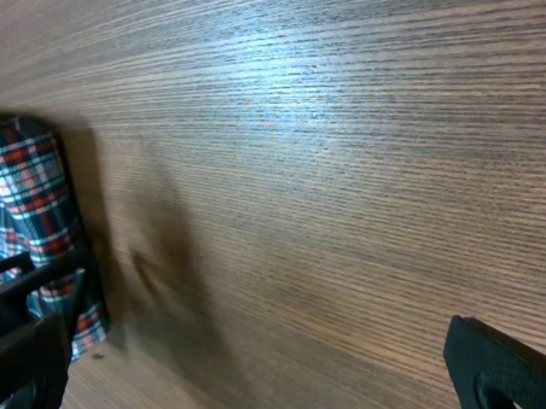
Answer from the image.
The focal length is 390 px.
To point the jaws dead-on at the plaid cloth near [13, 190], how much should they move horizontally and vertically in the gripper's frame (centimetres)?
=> left: 18.6 cm; down: 4.6 cm
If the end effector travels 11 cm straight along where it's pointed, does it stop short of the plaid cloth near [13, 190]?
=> yes
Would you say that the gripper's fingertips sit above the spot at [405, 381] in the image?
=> yes
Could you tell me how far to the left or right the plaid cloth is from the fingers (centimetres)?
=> left: 18.6 cm
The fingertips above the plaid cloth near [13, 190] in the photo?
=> no
